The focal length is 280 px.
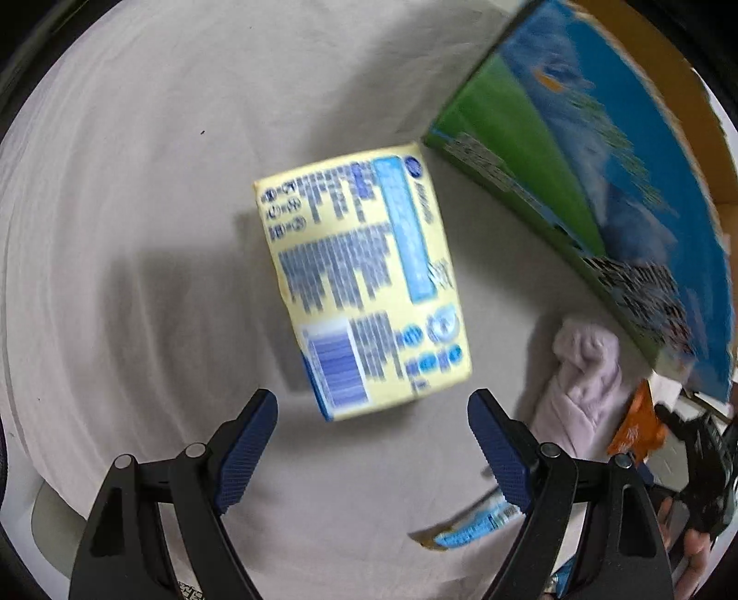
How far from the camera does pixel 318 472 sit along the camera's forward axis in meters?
0.182

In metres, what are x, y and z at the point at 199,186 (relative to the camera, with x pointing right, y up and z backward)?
(-0.103, 0.077, -0.139)

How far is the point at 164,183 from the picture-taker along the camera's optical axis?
134 mm

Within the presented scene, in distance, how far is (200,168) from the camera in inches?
5.37

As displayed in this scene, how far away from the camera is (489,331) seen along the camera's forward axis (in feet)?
0.594

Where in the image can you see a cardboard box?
(577, 162)

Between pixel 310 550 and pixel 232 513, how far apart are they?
3.39 inches

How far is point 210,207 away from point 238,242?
3.0 cm

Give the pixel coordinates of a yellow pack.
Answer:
(361,277)

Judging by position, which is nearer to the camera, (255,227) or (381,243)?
(381,243)

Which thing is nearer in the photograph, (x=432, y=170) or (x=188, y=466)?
(x=188, y=466)

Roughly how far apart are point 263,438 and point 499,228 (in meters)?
0.180

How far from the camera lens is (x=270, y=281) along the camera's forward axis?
15.8 cm

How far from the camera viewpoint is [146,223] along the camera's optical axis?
13.7 centimetres

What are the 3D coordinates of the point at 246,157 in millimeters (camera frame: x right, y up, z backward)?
(-73, 92, -140)

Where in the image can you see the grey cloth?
[138, 185]

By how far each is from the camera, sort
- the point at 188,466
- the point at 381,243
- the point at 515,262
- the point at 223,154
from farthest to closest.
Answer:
the point at 515,262
the point at 223,154
the point at 381,243
the point at 188,466

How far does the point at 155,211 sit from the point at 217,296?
0.246ft

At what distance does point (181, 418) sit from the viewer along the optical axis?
0.164 meters

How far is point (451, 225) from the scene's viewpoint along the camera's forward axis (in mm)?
165
